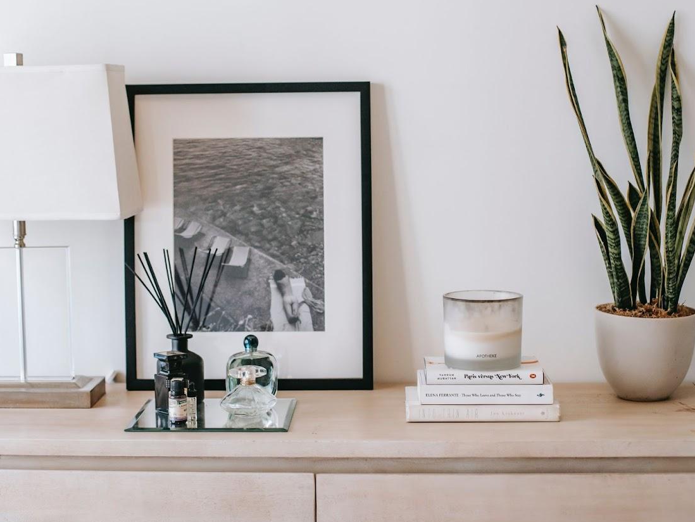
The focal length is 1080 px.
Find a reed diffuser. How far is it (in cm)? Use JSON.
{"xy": [183, 301], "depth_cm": 187.3}
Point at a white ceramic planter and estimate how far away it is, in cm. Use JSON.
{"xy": [645, 353], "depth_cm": 172.0}
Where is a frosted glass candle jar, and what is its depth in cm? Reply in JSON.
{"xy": [483, 330], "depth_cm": 170.8}
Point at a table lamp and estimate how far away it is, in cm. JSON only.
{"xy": [16, 182], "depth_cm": 170.1}
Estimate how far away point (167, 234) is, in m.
1.889
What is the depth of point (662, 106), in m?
1.813
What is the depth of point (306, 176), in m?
1.876
